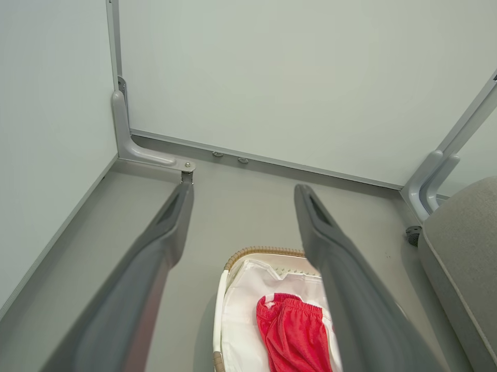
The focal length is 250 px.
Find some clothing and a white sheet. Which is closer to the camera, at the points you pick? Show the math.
Clothing: at (292, 329), depth ≈ 39.7 cm
White sheet: at (258, 282), depth ≈ 48.6 cm
Compare the depths: 39.7 < 48.6
Answer: clothing
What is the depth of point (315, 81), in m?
0.672
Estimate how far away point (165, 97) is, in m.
0.718
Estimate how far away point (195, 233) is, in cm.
63.9
